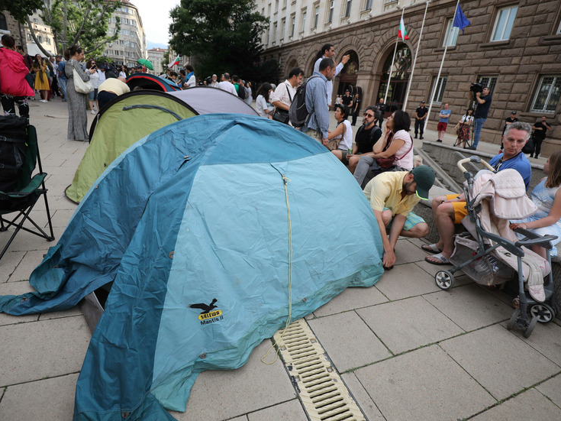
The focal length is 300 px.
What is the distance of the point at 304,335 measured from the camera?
2321mm

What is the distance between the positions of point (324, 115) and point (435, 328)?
3190 millimetres

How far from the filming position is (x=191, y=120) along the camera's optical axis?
2.77m

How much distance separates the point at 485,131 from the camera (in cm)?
1261

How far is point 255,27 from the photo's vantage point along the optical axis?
104 ft

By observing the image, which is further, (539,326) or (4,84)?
(4,84)

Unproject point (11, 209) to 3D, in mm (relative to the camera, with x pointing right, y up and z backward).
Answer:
(-2464, 8, -2815)

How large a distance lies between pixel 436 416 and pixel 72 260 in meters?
2.93

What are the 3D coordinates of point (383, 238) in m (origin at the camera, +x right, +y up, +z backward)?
(1.10, -0.29, -3.18)

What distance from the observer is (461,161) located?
3.38 meters

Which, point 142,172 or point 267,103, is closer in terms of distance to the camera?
point 142,172

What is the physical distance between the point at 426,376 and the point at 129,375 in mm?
1884

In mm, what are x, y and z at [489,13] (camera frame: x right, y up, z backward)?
(8611, 8108, -12187)

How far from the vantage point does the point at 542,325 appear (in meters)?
2.68

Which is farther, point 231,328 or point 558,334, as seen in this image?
point 558,334

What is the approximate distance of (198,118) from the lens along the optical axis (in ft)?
9.05

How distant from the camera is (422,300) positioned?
288 cm

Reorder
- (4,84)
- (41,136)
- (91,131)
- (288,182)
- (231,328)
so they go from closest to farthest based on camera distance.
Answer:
(231,328)
(288,182)
(91,131)
(4,84)
(41,136)

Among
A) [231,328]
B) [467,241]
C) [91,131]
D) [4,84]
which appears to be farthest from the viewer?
[4,84]

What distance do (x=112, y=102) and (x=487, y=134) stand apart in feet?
45.7

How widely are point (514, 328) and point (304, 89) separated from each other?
386 cm

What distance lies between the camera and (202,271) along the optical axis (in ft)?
6.38

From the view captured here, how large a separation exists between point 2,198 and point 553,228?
5.08 metres
